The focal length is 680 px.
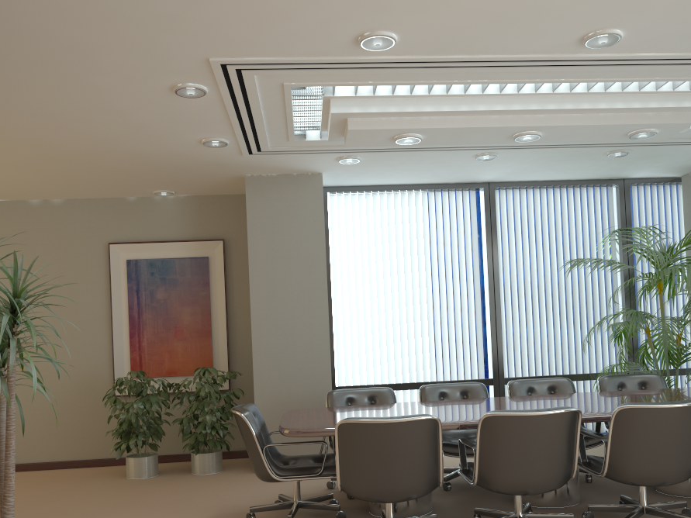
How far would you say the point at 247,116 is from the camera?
5.27m

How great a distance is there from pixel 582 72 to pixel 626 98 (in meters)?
0.67

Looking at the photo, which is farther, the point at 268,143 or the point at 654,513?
the point at 268,143

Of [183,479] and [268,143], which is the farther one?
[183,479]

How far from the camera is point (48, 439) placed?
25.0ft

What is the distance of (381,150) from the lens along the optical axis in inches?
250

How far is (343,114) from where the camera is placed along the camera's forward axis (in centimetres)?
502

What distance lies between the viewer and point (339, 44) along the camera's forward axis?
4.09m

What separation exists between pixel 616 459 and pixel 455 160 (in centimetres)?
355

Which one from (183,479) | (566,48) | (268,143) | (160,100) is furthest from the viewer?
(183,479)

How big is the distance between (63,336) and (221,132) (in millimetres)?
3559

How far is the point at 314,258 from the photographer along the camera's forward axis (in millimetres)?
7079

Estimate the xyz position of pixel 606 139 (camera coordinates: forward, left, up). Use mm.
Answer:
(5655, -2144, 971)

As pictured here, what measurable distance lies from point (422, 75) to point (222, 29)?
4.59 ft

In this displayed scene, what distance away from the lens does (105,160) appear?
640 cm

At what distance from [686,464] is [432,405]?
6.49ft

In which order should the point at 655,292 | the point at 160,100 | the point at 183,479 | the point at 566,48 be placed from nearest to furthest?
the point at 566,48 → the point at 160,100 → the point at 183,479 → the point at 655,292

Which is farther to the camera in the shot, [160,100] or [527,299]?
[527,299]

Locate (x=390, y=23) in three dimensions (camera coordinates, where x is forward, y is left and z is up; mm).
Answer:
(3849, -247, 1276)

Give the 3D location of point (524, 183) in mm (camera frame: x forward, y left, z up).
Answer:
(7969, -2076, 870)

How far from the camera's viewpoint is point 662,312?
7.05 m

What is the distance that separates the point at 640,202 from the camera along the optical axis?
814cm

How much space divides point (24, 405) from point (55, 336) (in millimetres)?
831
